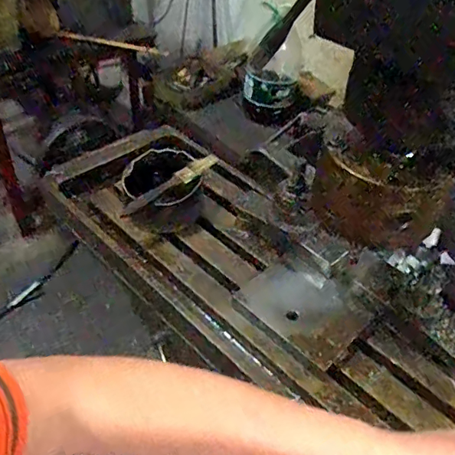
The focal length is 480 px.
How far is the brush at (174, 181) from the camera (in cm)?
61.1
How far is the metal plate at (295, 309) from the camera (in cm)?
53.3
